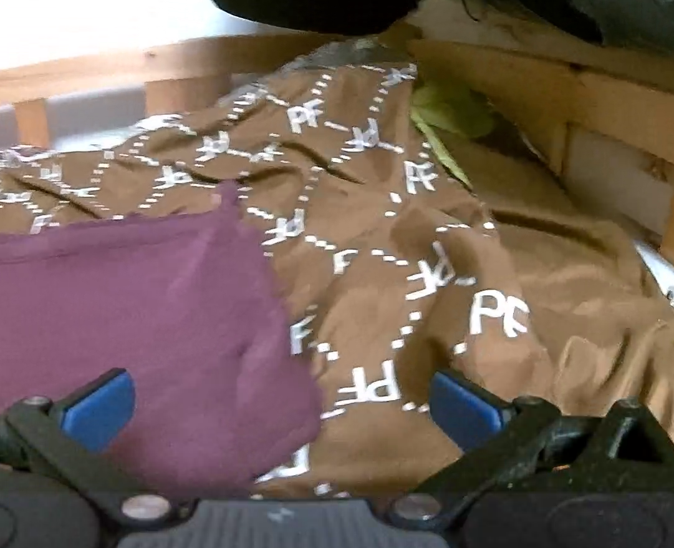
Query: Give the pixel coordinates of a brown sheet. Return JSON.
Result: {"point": [495, 297]}
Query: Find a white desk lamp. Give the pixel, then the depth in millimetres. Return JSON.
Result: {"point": null, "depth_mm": null}
